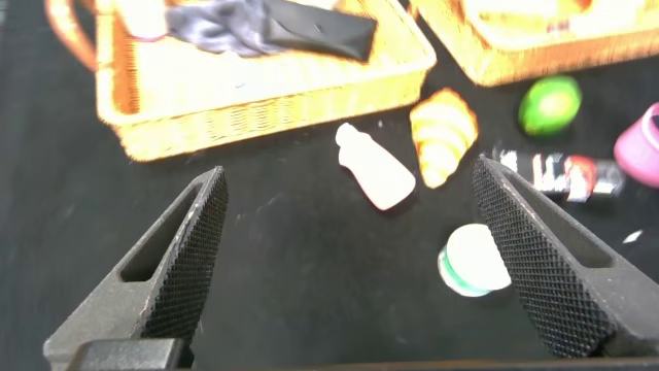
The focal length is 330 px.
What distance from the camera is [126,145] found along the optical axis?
0.374m

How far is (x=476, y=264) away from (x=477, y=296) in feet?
0.137

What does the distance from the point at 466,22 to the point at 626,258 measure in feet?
1.209

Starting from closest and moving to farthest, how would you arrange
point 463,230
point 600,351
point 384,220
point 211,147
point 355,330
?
point 600,351 → point 355,330 → point 463,230 → point 384,220 → point 211,147

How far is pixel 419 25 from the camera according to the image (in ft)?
1.903

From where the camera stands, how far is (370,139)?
40.2 centimetres

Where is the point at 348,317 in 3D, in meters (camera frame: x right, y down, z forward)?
(0.025, 0.128, 0.317)

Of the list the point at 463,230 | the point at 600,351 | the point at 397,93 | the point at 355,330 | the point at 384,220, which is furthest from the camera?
the point at 397,93

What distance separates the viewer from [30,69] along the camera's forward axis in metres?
0.459

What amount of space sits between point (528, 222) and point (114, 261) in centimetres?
36.4

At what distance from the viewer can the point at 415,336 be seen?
1.022 feet

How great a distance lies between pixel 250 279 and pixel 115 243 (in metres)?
0.146

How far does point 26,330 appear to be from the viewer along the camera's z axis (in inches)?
11.59

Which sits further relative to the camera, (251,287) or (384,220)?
(384,220)

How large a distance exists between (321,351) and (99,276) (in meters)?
0.227

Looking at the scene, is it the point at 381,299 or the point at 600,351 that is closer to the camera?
the point at 600,351

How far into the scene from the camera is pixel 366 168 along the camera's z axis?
378 mm

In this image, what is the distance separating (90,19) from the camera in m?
0.520

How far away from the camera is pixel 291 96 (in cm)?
38.7

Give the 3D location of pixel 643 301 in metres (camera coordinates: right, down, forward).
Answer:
(0.065, 0.024, 0.067)

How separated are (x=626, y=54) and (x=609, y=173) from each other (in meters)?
0.340

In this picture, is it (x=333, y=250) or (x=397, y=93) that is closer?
(x=333, y=250)

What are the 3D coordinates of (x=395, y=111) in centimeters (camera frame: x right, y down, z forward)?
(10.2, -10.1, 46.5)
